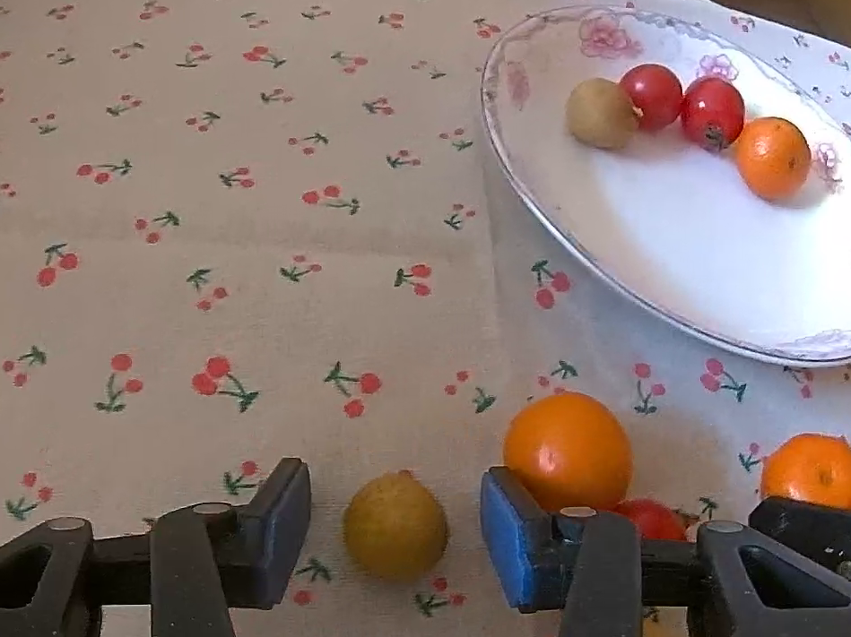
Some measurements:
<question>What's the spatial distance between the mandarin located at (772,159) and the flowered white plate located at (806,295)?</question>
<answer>about 5.7 cm</answer>
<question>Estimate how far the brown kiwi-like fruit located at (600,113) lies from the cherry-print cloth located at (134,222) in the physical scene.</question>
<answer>about 17.3 cm</answer>
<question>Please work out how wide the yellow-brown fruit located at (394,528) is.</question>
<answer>about 2.5 cm</answer>
